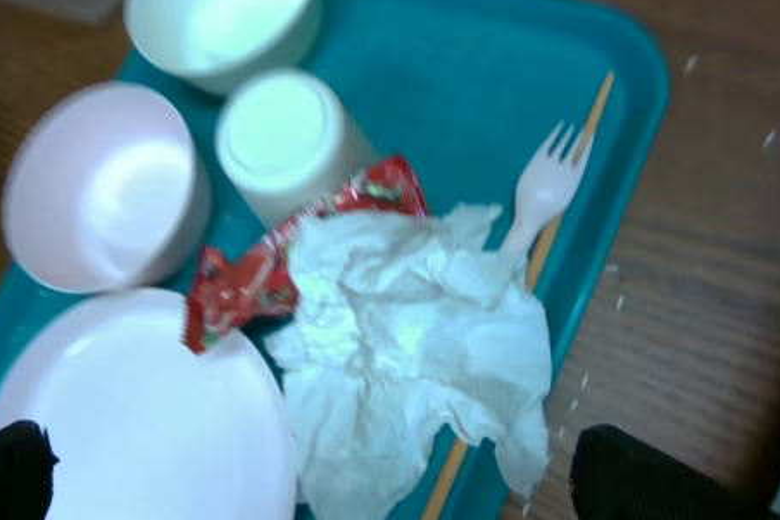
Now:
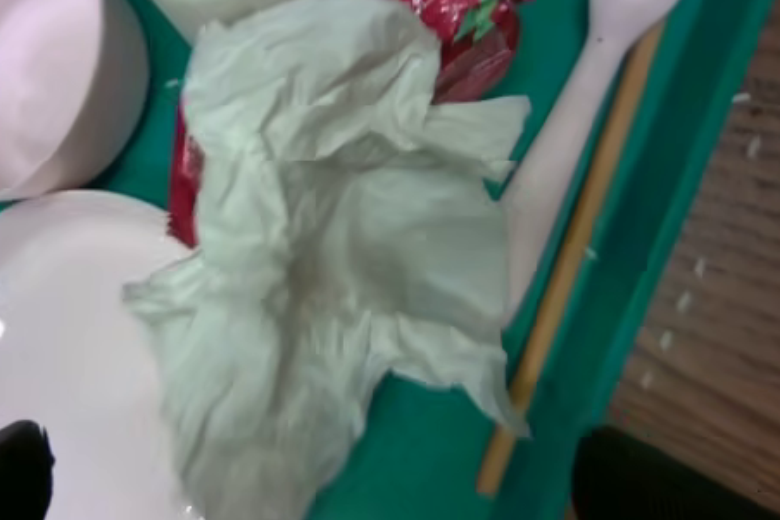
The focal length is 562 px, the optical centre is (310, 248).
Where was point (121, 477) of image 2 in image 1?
[155, 513]
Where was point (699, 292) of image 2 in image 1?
[584, 399]
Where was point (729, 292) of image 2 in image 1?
[604, 400]
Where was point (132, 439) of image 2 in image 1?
[167, 483]
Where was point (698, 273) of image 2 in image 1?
[583, 386]
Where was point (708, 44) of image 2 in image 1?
[588, 233]
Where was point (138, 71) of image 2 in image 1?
[207, 210]
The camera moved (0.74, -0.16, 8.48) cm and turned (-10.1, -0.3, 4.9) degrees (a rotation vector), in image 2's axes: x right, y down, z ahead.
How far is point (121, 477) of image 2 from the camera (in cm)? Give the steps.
Match in image 1: (155, 513)
Lens distortion: small
With the camera's turn undone = (155, 513) rotated by (10.1, 0.3, -4.9) degrees = (186, 411)
Shift in y = 411 - 477 = -66 px
Pixels from centre = 411 - 248 = 163 px
Depth = (focal length * move down - pixels from centre * move ahead) / shift = (562 * (-0.16) - 163 * 8.48) / (-66) = (-89.92 - 1382.24) / (-66) = -1472.16 / (-66) = 22.3 cm
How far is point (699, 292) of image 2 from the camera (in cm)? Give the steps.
Match in image 1: (584, 399)
Lens distortion: small
With the camera's turn undone = (584, 399) rotated by (10.1, 0.3, -4.9) degrees = (588, 274)
Shift in x = 588 - 699 = -111 px
Pixels from centre = 588 - 310 = 278 px
Depth = (focal length * move right - pixels from centre * move ahead) / shift = (562 * 0.74 - 278 * 8.48) / (-111) = (415.88 - 2357.44) / (-111) = -1941.56 / (-111) = 17.5 cm
